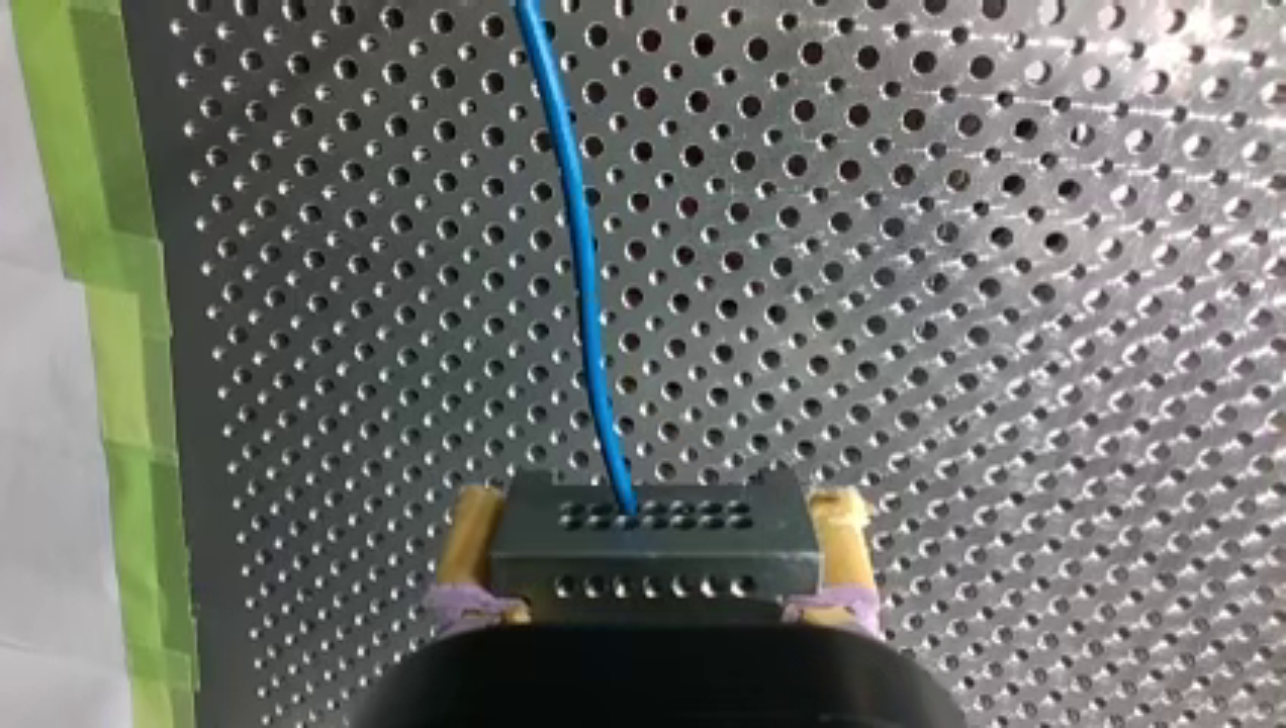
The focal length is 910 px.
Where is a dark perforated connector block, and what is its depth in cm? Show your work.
Position in the image: (699, 559)
Endpoints: (492, 547), (817, 547)
Size in the image = 817 − 492 = 325 px
Physical size ≈ 4.1 cm
Depth = focal length × physical size ÷ size in the image = 910 × 4.1 ÷ 325 = 11.5 cm
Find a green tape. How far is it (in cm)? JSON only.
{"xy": [68, 31], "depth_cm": 37.3}
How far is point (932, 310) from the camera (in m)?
0.365
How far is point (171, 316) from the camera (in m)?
0.419
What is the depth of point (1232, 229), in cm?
33.6
